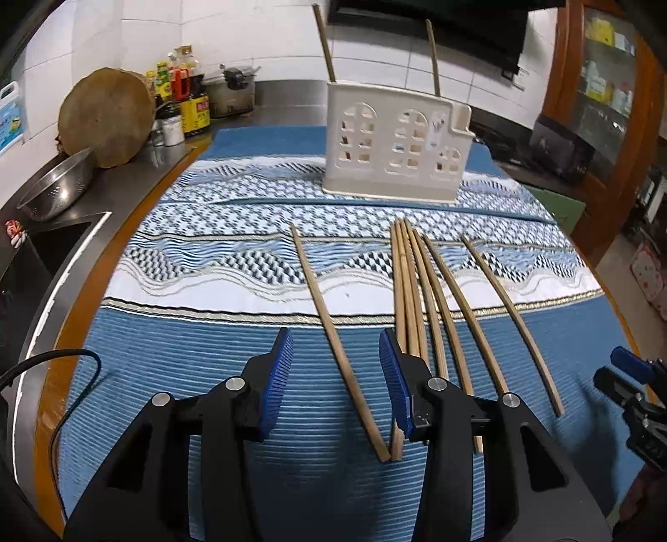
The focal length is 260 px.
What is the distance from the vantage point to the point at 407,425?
2.42 inches

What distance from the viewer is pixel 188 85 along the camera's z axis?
49.5cm

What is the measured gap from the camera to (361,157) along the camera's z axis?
28.8cm

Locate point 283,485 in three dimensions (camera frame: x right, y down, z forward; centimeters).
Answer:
(-3.1, 12.8, 11.0)

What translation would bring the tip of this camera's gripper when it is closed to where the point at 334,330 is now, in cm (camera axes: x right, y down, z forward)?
(-0.1, 1.0, 5.7)

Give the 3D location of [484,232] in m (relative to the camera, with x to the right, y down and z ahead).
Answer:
(0.196, -0.050, 0.300)

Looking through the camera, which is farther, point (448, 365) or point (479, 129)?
point (479, 129)

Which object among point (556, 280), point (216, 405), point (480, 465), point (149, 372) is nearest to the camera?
point (216, 405)

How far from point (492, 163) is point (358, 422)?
63.4 centimetres

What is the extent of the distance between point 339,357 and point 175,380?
4.83 inches

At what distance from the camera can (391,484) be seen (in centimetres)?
11.4

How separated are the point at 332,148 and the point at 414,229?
13.6cm

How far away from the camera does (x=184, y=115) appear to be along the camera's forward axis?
537mm

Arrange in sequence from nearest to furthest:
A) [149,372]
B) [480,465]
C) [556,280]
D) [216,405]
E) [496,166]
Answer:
[216,405] → [480,465] → [149,372] → [556,280] → [496,166]

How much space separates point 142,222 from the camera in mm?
255

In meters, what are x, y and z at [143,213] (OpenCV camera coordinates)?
(-0.298, -0.087, 0.308)

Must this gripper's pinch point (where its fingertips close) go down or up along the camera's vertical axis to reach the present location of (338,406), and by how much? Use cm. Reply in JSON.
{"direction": "down", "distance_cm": 5.4}

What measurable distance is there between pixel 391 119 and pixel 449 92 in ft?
3.306

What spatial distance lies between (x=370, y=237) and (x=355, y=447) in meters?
0.203

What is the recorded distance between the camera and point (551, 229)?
339 millimetres

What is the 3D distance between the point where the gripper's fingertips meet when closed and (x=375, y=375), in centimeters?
6.0

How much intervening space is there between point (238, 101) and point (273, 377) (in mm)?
936

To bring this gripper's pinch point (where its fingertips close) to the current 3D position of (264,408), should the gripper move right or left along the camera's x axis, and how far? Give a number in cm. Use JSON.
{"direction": "left", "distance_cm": 2.1}

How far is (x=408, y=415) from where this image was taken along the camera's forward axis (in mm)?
64

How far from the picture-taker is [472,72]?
31.32 inches

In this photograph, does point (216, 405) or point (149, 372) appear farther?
point (149, 372)

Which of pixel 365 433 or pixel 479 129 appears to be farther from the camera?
pixel 479 129
